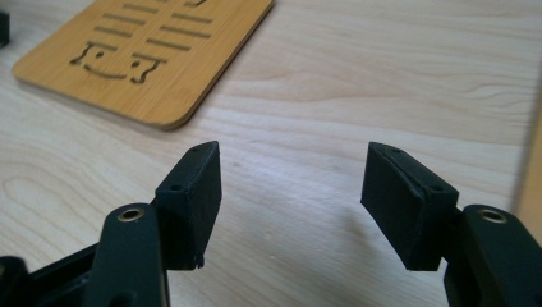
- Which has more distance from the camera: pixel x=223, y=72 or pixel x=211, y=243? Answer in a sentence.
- Between pixel x=211, y=243 and pixel x=223, y=72, the greater distance from the camera belongs to pixel x=223, y=72.
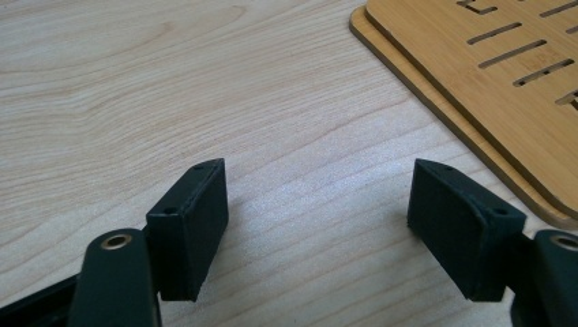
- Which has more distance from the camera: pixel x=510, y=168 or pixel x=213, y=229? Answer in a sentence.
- Between pixel x=213, y=229 and pixel x=510, y=168, the greater distance from the camera belongs to pixel x=510, y=168.
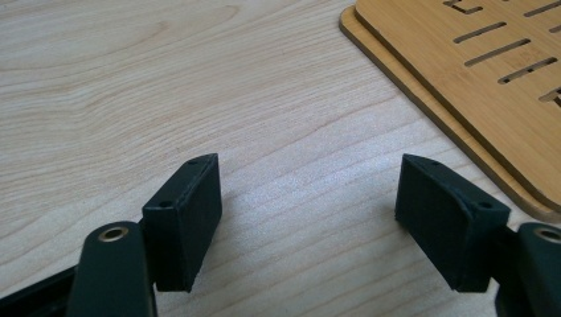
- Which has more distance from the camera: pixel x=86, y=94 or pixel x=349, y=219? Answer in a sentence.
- Between pixel x=349, y=219 and pixel x=86, y=94, the greater distance from the camera belongs to pixel x=86, y=94.
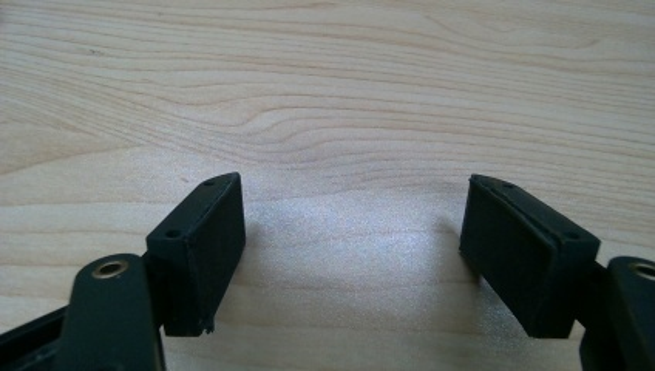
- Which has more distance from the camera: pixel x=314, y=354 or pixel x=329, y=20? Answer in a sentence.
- Between pixel x=329, y=20 and pixel x=314, y=354, the greater distance from the camera belongs to pixel x=329, y=20.
